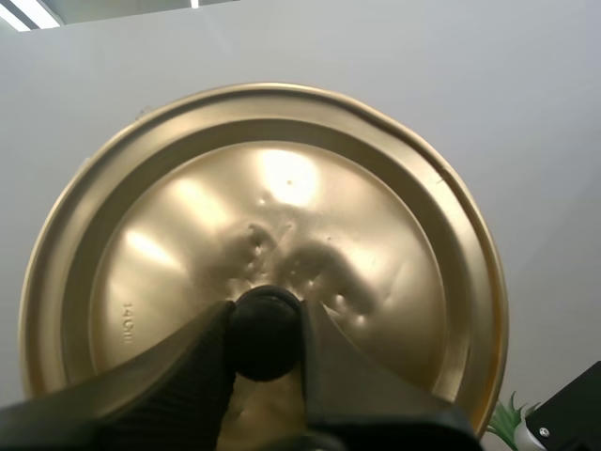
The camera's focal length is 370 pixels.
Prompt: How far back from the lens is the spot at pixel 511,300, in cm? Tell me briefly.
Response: The camera is separated from the spot at pixel 511,300 by 50.2 centimeters.

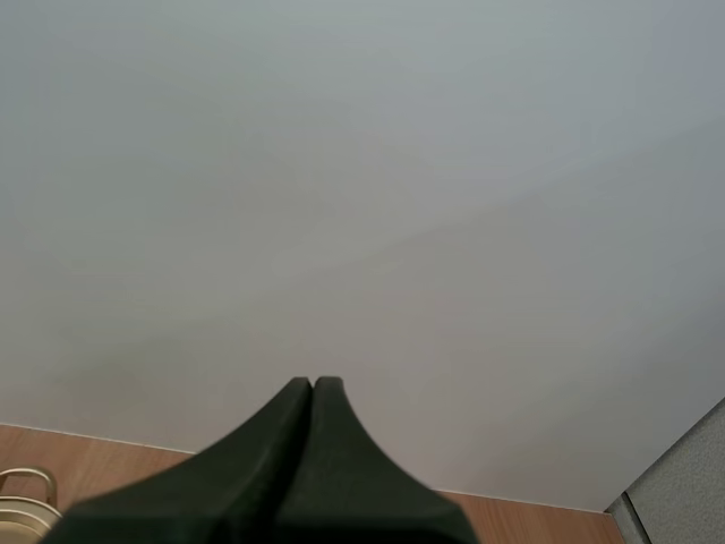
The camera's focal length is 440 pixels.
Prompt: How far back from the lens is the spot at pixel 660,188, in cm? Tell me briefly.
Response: The camera is separated from the spot at pixel 660,188 by 31.4 centimeters.

